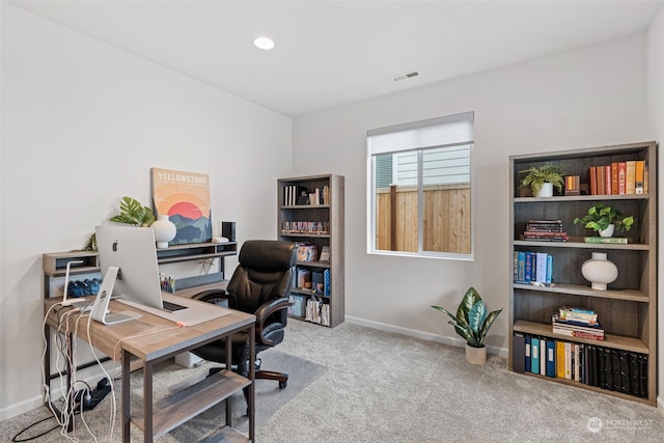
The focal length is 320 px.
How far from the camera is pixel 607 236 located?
2371 millimetres

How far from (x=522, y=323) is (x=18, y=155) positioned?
4006mm

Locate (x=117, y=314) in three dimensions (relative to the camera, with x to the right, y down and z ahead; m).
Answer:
(-1.23, 0.54, 1.82)

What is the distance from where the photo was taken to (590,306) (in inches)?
102

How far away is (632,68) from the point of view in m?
2.44

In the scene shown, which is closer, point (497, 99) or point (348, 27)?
point (348, 27)

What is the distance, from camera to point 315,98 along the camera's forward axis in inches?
146

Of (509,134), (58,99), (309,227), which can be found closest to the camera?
(58,99)

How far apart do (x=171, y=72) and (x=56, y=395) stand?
2785 millimetres

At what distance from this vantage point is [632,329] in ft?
8.00

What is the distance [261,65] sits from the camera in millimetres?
2926

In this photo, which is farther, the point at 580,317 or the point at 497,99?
the point at 497,99

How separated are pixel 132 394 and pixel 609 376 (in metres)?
3.47

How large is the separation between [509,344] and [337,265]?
1.90m

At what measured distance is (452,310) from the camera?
3.19m

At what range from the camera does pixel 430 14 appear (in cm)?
219

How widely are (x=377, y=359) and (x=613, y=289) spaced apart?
1.96 m

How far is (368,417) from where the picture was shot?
2.05m

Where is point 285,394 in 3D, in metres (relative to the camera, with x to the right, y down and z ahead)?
(-0.33, 1.26, 2.29)

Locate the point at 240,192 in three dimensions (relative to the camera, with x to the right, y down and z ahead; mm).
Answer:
(-1071, -339, 3689)

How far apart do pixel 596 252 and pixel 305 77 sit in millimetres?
2985

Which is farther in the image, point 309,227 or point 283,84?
point 309,227

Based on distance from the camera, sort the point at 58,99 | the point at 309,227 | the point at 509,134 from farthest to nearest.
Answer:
the point at 309,227 > the point at 509,134 > the point at 58,99
